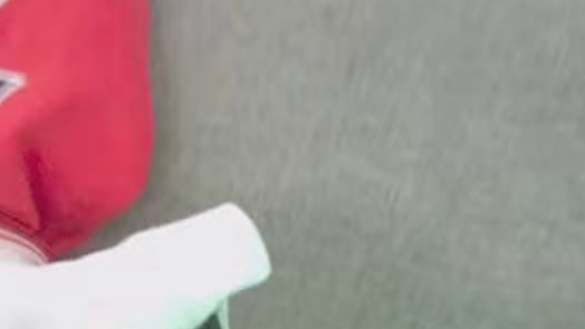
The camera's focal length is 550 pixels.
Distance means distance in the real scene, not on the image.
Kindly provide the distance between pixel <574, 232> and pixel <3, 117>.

16.2 centimetres

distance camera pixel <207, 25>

20.6 centimetres

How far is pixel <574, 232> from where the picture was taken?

17.4 centimetres

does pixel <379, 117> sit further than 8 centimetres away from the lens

yep

